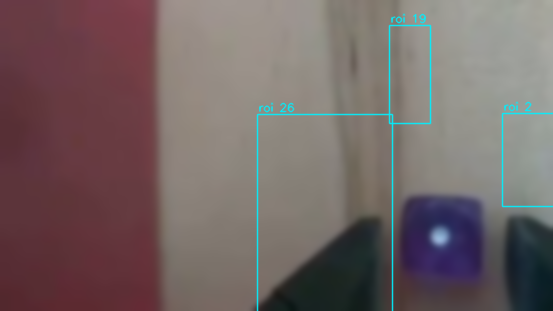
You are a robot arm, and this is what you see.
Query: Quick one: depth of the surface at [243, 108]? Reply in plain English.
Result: I'd say 127 mm.
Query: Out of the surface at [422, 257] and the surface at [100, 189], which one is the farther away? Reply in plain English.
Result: the surface at [100, 189]
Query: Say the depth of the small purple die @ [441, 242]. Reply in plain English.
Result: Estimated at 105 mm.
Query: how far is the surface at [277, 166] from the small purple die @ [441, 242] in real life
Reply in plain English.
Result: My estimate is 36 mm.
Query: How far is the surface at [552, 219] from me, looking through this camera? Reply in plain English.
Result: The depth is 103 mm.
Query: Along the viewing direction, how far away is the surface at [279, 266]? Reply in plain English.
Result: Roughly 119 mm from the viewpoint.
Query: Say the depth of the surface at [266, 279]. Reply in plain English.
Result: Approximately 119 mm.
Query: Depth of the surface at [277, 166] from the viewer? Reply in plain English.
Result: Somewhere near 122 mm.
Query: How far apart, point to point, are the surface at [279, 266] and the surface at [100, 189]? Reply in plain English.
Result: Around 38 mm.
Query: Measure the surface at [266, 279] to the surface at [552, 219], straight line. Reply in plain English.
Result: Estimated: 55 mm.
